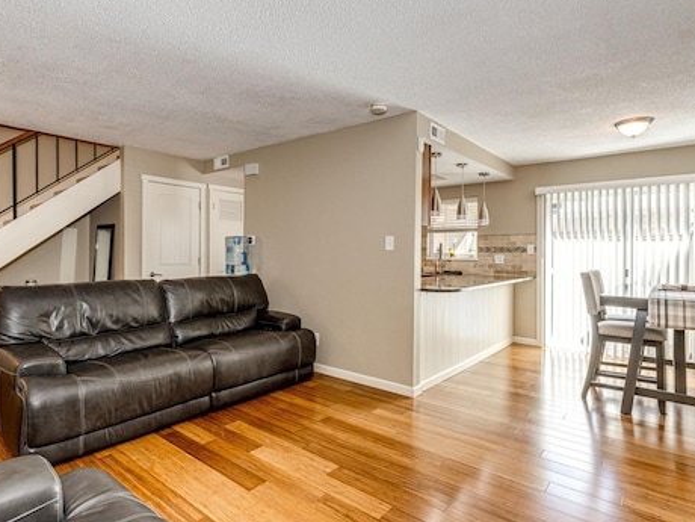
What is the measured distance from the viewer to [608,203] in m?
4.94

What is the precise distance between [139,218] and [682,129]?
5.60 metres

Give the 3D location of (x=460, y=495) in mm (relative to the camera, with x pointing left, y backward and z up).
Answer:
(-557, -2111, -1163)

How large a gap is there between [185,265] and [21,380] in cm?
311

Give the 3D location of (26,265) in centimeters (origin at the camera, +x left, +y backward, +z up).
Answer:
(373, -490, -5)

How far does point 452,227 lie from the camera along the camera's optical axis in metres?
5.37

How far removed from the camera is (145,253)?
4.98 m

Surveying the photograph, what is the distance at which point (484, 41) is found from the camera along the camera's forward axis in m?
2.38

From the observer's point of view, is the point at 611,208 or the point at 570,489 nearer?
the point at 570,489

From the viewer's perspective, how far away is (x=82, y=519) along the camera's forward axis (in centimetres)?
112

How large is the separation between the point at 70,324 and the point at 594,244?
17.5 feet

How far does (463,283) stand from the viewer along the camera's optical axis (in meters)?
4.29

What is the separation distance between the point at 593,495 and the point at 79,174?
17.5 ft

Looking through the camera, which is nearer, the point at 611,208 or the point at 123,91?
the point at 123,91

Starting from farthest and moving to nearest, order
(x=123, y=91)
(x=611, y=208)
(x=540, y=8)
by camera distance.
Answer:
(x=611, y=208), (x=123, y=91), (x=540, y=8)

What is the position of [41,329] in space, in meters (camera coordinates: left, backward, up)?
(2.04, -2.81, -0.45)

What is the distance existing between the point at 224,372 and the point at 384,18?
2.53m

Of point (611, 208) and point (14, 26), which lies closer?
point (14, 26)

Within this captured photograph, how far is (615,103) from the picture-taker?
329cm

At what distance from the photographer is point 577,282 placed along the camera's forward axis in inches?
207

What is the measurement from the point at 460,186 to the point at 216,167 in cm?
335

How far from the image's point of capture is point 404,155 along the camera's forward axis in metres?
3.60

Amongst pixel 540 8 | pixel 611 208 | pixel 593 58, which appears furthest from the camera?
pixel 611 208
